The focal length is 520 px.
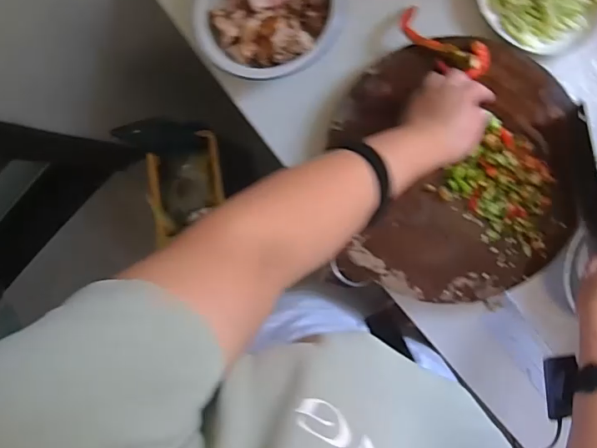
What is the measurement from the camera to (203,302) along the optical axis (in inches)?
12.29

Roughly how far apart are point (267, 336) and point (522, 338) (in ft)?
1.135

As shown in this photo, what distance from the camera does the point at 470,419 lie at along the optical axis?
0.353 m

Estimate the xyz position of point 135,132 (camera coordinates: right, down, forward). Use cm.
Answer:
(-33.1, -17.7, 99.2)

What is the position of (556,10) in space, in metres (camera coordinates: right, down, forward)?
(0.330, -0.271, 0.560)

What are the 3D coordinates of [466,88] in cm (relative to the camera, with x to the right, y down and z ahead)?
(18.5, -14.9, 53.4)

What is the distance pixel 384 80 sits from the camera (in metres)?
0.607

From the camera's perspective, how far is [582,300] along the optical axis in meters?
0.456

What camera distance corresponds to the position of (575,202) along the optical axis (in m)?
0.572

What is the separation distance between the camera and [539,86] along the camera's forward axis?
1.878 ft

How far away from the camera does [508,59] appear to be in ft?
1.891

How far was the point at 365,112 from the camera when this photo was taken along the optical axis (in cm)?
61.0

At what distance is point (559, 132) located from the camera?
1.888 ft
